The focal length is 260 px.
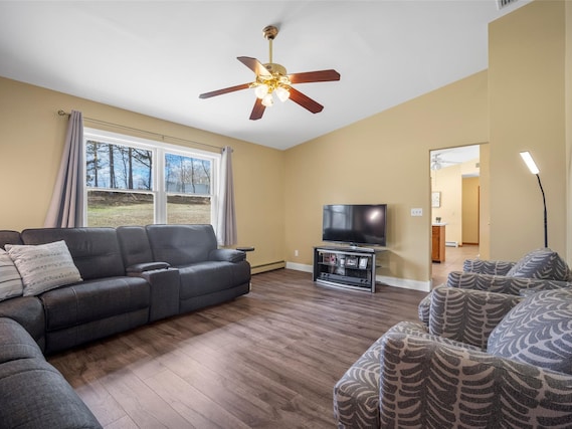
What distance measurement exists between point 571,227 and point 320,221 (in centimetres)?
338

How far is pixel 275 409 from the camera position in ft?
5.02

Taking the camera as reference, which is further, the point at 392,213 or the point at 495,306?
the point at 392,213

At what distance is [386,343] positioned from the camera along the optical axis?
89 centimetres

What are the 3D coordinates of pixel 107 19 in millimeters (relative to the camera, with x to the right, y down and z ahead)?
(-1446, -1577, 2117)

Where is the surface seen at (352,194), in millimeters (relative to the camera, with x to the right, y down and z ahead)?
(1175, -356, 4639)

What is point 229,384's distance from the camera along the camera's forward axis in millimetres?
1755

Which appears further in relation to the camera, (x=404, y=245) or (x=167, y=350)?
(x=404, y=245)

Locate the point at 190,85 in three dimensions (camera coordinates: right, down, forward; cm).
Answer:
(-112, -151, 306)

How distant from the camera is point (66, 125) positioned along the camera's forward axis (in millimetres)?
2972

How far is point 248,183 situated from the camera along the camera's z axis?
16.2ft

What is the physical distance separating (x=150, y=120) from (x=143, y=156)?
1.69 feet

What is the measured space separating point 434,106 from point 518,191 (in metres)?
1.77

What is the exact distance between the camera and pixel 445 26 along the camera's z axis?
2.58m

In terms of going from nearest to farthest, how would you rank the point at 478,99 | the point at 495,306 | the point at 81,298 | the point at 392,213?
the point at 495,306
the point at 81,298
the point at 478,99
the point at 392,213

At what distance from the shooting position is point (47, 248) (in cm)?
231

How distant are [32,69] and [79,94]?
1.60ft

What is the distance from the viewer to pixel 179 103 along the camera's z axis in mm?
3421

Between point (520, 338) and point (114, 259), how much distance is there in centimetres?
331

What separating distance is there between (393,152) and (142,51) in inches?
140

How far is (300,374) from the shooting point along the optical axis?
6.13ft

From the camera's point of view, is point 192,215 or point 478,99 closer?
point 478,99

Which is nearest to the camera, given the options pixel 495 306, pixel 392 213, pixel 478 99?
pixel 495 306
